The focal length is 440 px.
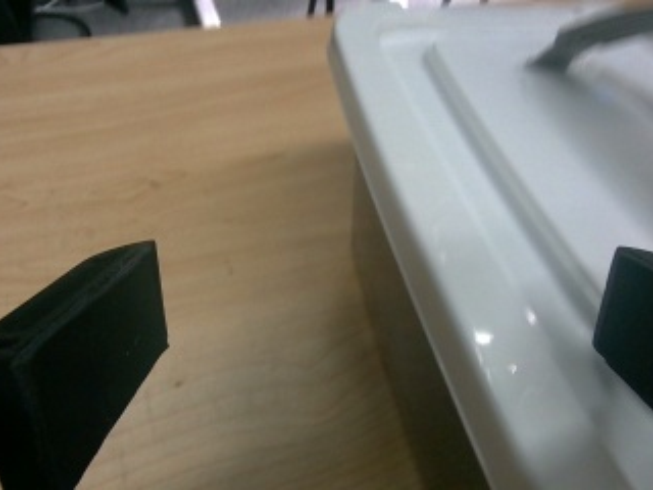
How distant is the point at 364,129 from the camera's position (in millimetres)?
151

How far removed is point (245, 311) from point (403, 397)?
0.097m

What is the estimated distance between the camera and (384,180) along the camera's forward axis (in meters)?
0.137

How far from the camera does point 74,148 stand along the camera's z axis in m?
0.322

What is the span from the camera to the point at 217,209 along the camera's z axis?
0.294 metres

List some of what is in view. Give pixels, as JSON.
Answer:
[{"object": "white lid", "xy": [519, 205]}]

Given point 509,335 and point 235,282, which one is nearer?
point 509,335

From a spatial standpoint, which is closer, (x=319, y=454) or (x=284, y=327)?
(x=319, y=454)

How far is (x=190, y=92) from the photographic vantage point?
0.368 m

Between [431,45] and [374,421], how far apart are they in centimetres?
17.8

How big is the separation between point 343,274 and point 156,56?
279mm

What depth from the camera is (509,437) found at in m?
0.080

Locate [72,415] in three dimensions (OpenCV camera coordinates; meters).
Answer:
(-0.036, 0.024, 0.063)

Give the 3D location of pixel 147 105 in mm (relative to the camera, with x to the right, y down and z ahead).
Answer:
(-142, -111, 355)

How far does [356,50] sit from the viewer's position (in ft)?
0.567

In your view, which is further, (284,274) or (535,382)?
(284,274)

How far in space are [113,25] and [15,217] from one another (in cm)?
157.8

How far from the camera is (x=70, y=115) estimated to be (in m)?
0.343
